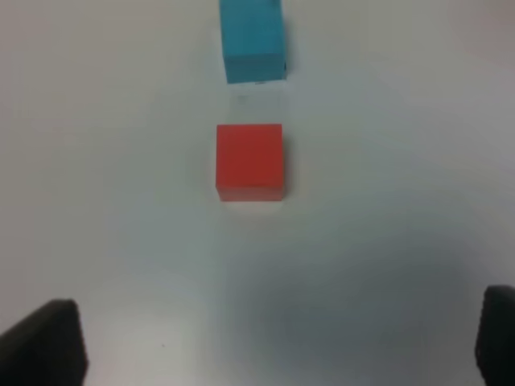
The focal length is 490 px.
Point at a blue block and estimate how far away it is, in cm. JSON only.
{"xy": [253, 26], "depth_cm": 31.6}
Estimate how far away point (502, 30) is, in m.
0.358
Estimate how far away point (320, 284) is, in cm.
30.8
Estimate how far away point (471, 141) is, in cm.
33.5
